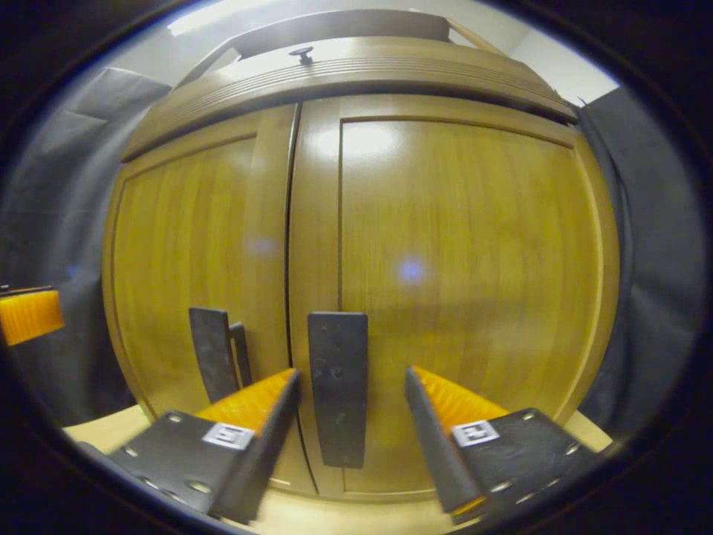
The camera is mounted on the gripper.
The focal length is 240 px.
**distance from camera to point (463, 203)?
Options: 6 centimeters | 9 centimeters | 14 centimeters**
14 centimeters

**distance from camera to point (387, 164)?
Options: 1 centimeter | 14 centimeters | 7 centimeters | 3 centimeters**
14 centimeters

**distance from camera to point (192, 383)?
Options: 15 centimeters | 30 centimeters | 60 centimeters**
15 centimeters

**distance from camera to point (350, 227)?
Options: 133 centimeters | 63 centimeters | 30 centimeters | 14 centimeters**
14 centimeters

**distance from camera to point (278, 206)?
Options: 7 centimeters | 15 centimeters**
15 centimeters

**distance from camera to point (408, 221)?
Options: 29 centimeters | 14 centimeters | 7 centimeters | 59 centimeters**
14 centimeters

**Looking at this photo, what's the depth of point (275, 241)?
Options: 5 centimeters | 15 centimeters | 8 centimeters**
15 centimeters

